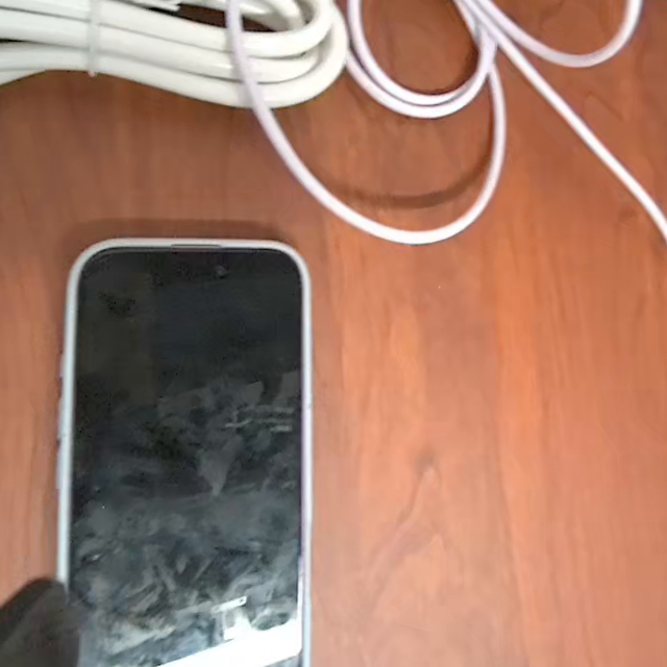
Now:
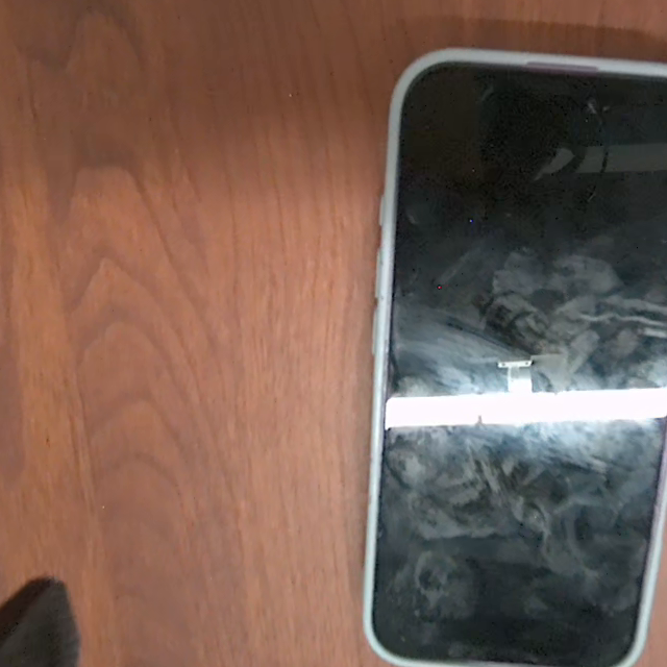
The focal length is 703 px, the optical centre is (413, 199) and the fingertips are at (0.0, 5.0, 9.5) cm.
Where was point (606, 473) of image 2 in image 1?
[261, 552]
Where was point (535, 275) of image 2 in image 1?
[190, 398]
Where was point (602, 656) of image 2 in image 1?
out of view
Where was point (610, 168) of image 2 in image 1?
[236, 314]
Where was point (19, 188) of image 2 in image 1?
out of view
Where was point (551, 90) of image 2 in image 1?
[192, 263]
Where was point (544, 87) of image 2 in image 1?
[187, 262]
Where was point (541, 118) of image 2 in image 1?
[186, 283]
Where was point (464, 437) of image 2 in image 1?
[142, 546]
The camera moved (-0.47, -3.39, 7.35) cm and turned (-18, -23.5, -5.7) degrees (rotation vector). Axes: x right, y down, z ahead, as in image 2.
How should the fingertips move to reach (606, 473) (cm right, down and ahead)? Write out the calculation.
Same point in image 1: (261, 552)
Lens distortion: small
Without the rotation = (261, 552) rotated by (18, 23.5, 5.7) degrees = (535, 301)
Parallax in y = 301 - 473 = -172 px
Pixels from centre = 301 - 199 = 102 px
Depth = (focal length × move down - pixels from centre × move ahead) / parallax = (703 × (-3.39) - 102 × 7.35) / (-172) = (-2383.17 - 749.7) / (-172) = -3132.87 / (-172) = 18.2 cm
Right of the camera ≈ 5.0 cm
Down from the camera ≈ 6.6 cm
From the fingertips = (right, down, depth) - fingertips = (5.0, 6.6, 18.2) - (0.0, 5.0, 9.5) = (5.0, 1.6, 8.7) cm
Between the fingers? no
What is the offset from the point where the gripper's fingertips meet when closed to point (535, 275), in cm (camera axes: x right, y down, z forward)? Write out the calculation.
Same point in image 1: (190, 398)
Lens distortion: small, but non-square pixels can throw off triangulation
Depth ≈ 16.4 cm
Right of the camera = (x - centre x) × depth / focal length = (535 - 413) × 16.4 / 703 = 2.8 cm
Down from the camera = (y - centre y) × depth / focal length = (275 - 199) × 16.4 / 703 = 1.8 cm
From the fingertips = (right, down, depth) - fingertips = (2.8, 1.8, 16.4) - (0.0, 5.0, 9.5) = (2.8, -3.2, 6.9) cm
Between the fingers? no
